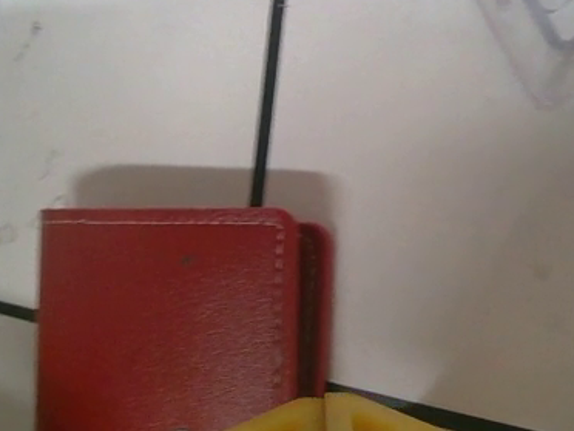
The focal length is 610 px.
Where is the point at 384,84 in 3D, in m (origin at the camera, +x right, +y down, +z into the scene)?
(0.021, -0.029, 0.132)

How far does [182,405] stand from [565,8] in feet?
0.369

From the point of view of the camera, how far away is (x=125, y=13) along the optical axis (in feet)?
0.538

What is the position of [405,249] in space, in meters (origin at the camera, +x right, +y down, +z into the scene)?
(0.025, 0.007, 0.129)

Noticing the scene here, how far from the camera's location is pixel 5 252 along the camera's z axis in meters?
0.182

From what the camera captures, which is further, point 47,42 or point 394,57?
point 47,42

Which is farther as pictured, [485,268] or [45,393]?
[45,393]

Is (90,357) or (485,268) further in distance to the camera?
(90,357)

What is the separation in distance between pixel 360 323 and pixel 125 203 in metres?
0.071

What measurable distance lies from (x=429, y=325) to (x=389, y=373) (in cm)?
1.4

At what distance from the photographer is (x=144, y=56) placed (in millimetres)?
161

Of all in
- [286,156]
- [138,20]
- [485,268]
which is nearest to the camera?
[485,268]

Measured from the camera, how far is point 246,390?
0.126m

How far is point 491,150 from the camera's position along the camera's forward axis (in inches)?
4.78

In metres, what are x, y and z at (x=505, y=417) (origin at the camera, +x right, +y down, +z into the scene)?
(0.043, 0.040, 0.119)

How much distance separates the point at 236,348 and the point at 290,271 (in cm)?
2.0

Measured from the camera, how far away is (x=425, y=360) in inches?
4.98

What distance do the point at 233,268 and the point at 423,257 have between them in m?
0.040

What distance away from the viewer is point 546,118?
117mm

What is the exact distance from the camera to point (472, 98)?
0.404 ft

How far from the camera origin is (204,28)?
0.152 metres

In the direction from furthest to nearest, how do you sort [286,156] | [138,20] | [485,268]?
1. [138,20]
2. [286,156]
3. [485,268]
